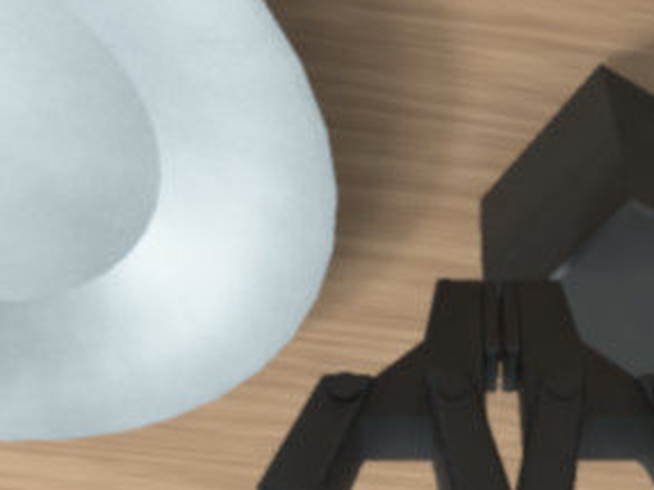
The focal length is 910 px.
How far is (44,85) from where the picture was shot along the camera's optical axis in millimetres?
186

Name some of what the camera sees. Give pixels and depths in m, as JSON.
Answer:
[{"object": "block", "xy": [646, 231], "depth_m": 0.145}]

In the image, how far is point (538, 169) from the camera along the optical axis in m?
0.18

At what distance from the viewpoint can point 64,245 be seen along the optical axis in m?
0.22

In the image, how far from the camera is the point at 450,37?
172 millimetres

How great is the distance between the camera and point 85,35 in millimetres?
176

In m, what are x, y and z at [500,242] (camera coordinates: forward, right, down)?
(0.180, 0.035, 0.000)

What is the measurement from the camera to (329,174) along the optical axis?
176 mm

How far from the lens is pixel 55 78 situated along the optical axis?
0.604 feet

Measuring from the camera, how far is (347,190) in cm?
20.1
